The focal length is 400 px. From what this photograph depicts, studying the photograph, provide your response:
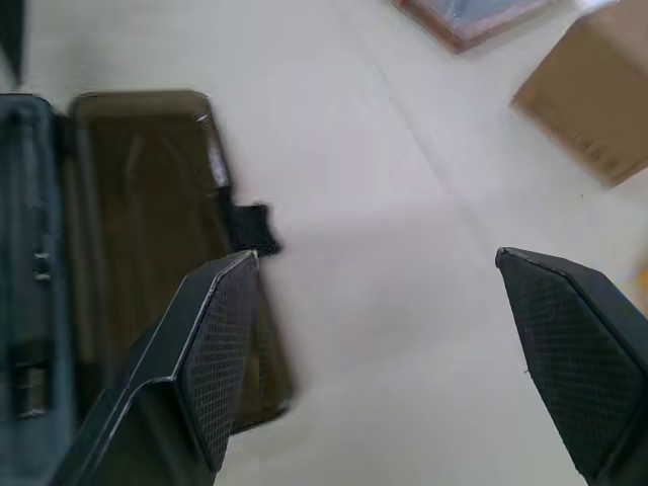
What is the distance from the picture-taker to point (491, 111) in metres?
0.38

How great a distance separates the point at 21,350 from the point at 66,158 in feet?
0.36

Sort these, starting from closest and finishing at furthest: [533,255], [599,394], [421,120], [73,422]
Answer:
[599,394], [533,255], [73,422], [421,120]

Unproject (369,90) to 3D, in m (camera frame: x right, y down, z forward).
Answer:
(0.043, -0.130, 0.341)

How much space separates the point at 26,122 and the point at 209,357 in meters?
0.22

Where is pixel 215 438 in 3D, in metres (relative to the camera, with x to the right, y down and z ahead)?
(-0.018, 0.034, 0.068)

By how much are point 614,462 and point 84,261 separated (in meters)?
0.21

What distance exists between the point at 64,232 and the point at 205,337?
0.18m

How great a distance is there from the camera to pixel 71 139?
228 millimetres

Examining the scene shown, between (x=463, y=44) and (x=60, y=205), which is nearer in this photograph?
(x=60, y=205)

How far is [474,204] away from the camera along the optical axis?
0.999 feet

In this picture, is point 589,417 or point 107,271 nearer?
point 589,417

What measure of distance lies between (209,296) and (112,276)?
153 mm

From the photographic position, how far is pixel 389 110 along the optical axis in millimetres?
335

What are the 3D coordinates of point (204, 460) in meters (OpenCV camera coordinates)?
(-0.019, 0.036, 0.066)

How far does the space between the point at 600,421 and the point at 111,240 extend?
0.696ft

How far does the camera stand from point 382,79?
0.35 m

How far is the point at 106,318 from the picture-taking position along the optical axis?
0.618 ft

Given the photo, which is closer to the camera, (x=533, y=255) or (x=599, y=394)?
(x=599, y=394)

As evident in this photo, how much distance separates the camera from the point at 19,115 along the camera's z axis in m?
0.21

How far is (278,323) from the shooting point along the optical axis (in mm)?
210

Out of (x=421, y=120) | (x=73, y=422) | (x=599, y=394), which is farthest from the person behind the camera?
(x=421, y=120)

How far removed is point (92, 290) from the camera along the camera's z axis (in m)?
0.19
